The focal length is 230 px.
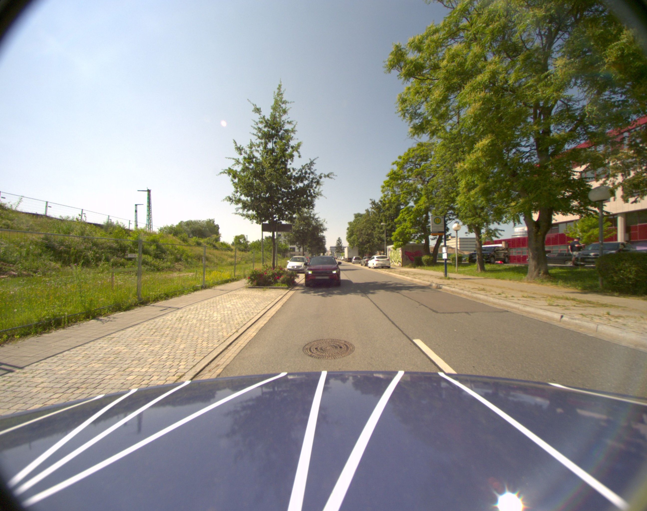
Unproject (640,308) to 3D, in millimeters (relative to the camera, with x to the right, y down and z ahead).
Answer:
(8101, 1287, 5827)

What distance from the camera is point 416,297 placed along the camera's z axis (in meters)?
8.59

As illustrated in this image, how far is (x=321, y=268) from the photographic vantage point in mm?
11371

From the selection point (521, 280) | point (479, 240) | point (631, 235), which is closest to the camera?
point (521, 280)

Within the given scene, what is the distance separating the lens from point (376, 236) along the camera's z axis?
128ft

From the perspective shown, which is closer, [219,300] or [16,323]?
[16,323]

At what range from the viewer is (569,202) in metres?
9.36

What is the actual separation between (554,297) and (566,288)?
209 cm

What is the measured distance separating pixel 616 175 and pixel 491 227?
346 inches

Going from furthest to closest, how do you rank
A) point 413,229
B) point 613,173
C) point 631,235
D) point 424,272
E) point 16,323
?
point 631,235 → point 413,229 → point 424,272 → point 613,173 → point 16,323

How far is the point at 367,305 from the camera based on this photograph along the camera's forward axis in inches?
294

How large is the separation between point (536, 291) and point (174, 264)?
27.2 m

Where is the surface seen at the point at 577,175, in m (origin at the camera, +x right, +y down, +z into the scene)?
(9.46, -3.10, 8.49)

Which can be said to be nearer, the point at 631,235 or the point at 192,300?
the point at 192,300

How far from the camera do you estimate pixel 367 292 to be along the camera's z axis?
9.94 metres

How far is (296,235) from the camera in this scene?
983 inches

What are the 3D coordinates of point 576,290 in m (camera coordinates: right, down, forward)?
(9.12, 1.17, 8.23)

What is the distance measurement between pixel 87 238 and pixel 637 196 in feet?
92.7

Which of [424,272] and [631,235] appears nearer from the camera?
[424,272]

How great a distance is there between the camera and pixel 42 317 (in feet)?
15.6

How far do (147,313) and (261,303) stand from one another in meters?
3.24

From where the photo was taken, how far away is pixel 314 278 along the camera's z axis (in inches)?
432

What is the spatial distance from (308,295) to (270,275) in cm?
261
